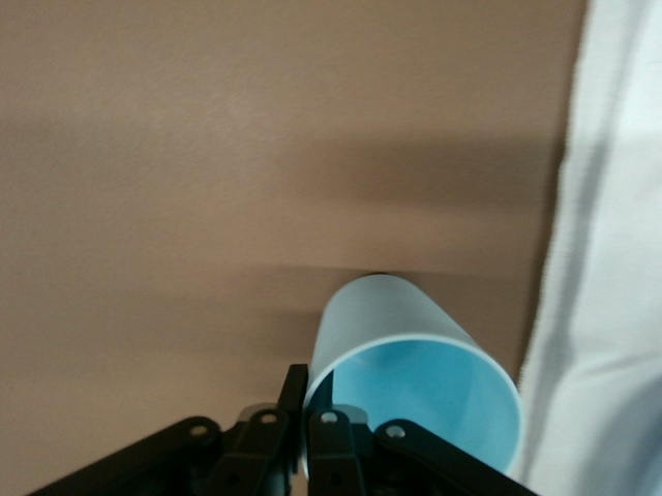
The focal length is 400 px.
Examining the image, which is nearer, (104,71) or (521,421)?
(521,421)

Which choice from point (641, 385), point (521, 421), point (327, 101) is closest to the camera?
point (521, 421)

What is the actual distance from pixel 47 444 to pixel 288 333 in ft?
0.540

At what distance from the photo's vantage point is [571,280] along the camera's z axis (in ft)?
0.642

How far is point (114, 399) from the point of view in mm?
226

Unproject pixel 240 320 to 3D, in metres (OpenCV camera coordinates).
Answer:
(-0.049, 0.036, 0.210)

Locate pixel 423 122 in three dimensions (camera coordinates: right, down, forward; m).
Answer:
(0.041, -0.059, 0.182)

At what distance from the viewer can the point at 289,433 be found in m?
0.117

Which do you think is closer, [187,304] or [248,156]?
[248,156]

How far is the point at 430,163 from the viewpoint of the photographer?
0.613 ft

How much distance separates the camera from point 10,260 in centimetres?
20.8

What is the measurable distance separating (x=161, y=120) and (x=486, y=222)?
162 mm

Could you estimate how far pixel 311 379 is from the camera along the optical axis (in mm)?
136

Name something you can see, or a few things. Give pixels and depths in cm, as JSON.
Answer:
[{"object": "cup", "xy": [415, 361], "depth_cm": 20.6}]

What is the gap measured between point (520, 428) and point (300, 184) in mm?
134

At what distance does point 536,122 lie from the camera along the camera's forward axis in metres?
0.180

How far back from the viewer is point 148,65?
182mm

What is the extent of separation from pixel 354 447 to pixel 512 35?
17.5 centimetres
